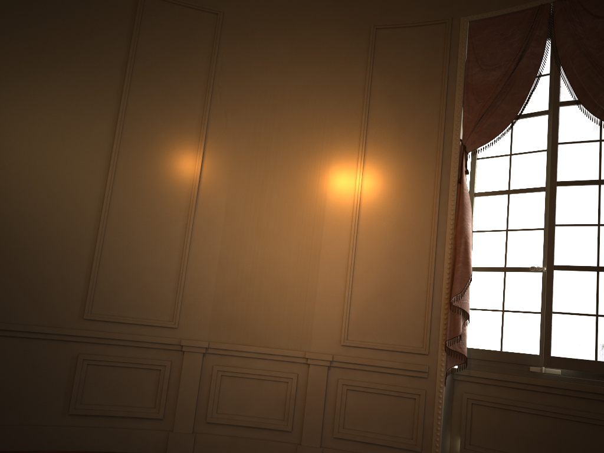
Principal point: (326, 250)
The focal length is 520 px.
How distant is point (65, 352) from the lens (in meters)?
3.96

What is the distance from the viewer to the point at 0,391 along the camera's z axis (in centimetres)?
375

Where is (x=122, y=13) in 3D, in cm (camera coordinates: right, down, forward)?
(-171, -199, 439)

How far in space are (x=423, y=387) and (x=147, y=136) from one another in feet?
9.88

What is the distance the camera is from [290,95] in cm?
461

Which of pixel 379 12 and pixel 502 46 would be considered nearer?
pixel 502 46

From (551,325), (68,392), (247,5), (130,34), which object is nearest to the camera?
(551,325)

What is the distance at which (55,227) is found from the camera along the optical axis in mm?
4010

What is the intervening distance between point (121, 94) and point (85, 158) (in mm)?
629

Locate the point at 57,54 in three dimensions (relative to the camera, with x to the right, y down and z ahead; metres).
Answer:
(-2.12, -1.54, 4.12)

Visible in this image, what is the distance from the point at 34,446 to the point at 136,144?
2.42 m

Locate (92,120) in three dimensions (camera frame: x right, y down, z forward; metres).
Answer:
(-1.88, -1.05, 4.20)

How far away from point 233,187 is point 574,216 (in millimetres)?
2675

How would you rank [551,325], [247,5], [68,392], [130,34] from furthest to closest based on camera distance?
[247,5] > [130,34] > [68,392] > [551,325]

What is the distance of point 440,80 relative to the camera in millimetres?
4361

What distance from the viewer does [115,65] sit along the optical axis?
4.32 m

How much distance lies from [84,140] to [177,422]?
235cm

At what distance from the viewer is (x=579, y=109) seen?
12.7ft

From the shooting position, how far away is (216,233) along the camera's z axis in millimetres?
4383

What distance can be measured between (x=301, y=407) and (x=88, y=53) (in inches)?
131

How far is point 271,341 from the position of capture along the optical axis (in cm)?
428

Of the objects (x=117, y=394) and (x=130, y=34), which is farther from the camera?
(x=130, y=34)
